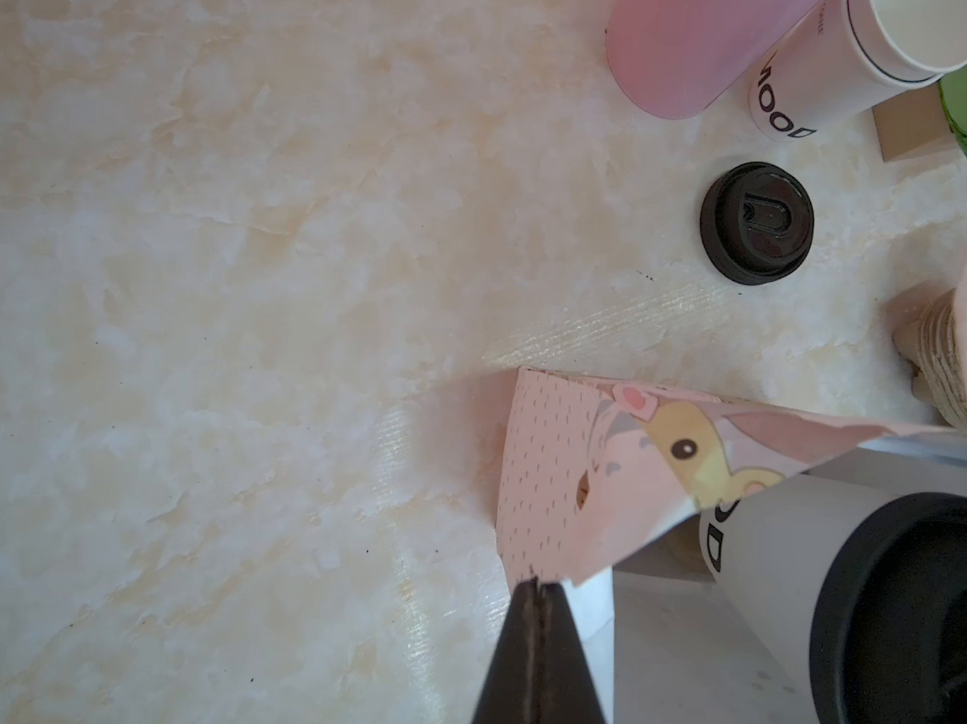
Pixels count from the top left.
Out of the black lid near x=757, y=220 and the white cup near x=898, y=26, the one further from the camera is the black lid.
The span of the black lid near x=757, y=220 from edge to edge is 8.7 centimetres.
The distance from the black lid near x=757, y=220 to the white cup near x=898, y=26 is 12.9 centimetres.
